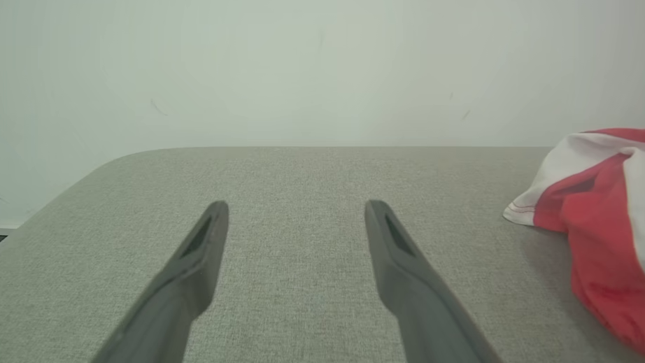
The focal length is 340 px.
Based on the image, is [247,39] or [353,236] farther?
[247,39]

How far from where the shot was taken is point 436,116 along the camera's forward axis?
2.129 ft

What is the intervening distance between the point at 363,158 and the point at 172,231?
0.248 m

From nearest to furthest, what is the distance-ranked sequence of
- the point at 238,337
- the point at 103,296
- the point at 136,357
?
the point at 136,357, the point at 238,337, the point at 103,296

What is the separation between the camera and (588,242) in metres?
0.222

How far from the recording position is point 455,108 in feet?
2.109

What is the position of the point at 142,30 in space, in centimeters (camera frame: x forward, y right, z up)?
(57.9, -31.6, 26.7)

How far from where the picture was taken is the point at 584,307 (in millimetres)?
233

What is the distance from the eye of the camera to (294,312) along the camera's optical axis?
0.736 ft

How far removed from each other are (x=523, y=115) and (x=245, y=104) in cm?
51.1

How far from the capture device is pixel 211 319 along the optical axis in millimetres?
218

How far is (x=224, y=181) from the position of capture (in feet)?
1.255

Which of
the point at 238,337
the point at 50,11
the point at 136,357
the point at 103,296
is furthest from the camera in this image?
the point at 50,11

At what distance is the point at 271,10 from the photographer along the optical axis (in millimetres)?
570

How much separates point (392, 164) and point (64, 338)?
1.185 feet

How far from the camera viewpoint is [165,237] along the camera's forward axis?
11.54 inches

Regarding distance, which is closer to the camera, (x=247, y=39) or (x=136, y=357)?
(x=136, y=357)

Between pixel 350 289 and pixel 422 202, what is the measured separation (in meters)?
0.133

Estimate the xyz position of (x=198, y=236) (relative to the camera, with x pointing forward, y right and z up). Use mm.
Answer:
(88, -34, -15)

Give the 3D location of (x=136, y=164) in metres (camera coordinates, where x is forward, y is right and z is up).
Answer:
(0.454, -0.261, 0.024)

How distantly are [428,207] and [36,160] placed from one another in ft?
2.661

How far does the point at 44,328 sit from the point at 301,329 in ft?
0.598

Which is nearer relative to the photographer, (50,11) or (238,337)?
(238,337)
